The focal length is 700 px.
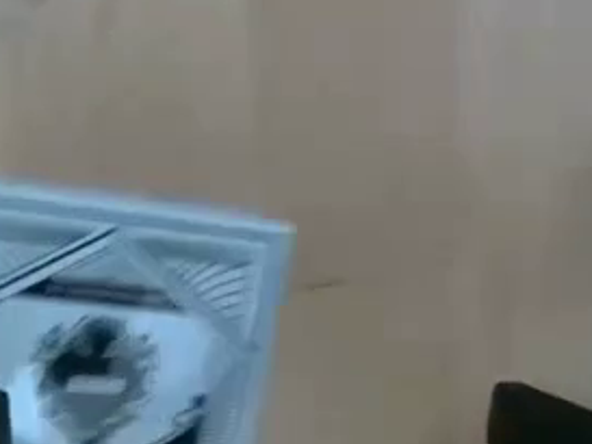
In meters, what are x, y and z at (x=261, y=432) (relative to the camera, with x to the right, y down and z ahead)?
(-0.008, 0.047, 0.154)

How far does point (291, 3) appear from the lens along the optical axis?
14.2cm

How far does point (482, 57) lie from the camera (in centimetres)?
15.9

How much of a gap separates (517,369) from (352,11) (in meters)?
0.093

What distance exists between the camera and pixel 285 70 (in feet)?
0.470

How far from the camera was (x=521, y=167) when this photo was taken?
0.167 metres

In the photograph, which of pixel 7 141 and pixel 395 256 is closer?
pixel 7 141

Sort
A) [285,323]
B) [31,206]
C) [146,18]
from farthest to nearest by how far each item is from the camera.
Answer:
[285,323], [146,18], [31,206]

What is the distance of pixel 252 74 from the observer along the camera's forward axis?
0.141 metres

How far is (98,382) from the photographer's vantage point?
117 millimetres

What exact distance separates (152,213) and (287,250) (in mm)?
40

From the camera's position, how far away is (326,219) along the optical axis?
5.98 inches

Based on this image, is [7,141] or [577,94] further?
[577,94]

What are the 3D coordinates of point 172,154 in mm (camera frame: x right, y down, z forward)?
(-24, -13, 137)

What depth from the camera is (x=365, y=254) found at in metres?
0.157

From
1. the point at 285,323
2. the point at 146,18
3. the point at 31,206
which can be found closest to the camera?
the point at 31,206

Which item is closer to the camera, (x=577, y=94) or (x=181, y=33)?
(x=181, y=33)

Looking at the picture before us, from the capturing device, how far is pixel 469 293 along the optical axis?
16.8 cm

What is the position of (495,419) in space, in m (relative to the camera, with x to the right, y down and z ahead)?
(0.029, 0.030, 0.109)

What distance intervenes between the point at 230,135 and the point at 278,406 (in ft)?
0.199

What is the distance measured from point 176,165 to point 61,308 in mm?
39

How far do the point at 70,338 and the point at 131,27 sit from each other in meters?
0.059

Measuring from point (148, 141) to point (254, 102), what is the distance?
0.074 ft
